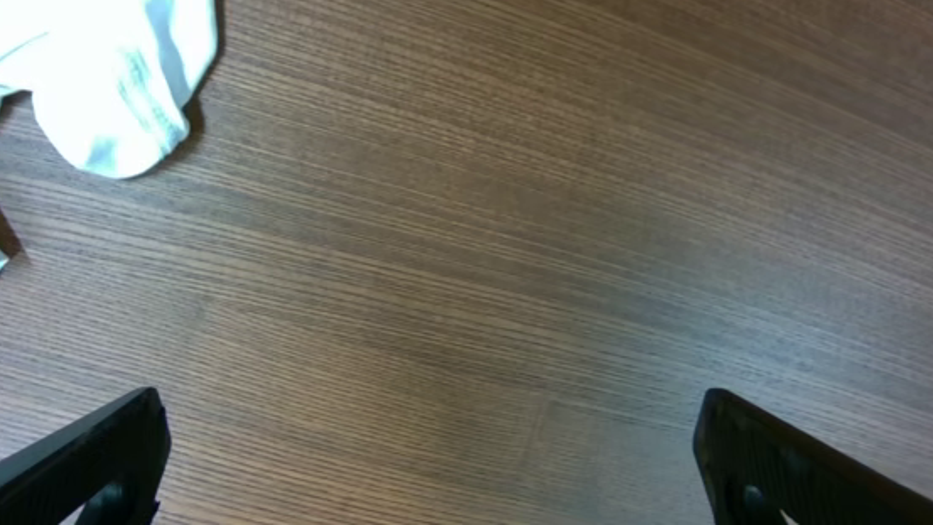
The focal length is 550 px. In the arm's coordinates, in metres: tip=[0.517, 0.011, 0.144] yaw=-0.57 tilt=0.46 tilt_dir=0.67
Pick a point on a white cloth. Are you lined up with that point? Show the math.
White cloth: pixel (91, 36)
Going straight down, the gripper lands at: (379, 286)
Offset right in the picture ≈ -0.114 m
Offset up in the picture ≈ 0.100 m
Picture right, in the arm's axes = (cos(yaw), sin(yaw)) = (cos(-0.57), sin(-0.57)) = (0.842, -0.540)
Picture up, in the arm's axes = (-sin(yaw), cos(yaw)) = (0.540, 0.842)
Move = offset right × picture right + offset up × picture up = -0.114 × (0.842, -0.540) + 0.100 × (0.540, 0.842) = (-0.042, 0.146) m
Target = tip + move = (0.517, 0.011) + (-0.042, 0.146) = (0.475, 0.157) m
Distance to move = √((-0.042)² + 0.146²) = 0.152 m
Lined up (within 0.02 m)? 0.152 ≥ 0.02, so no
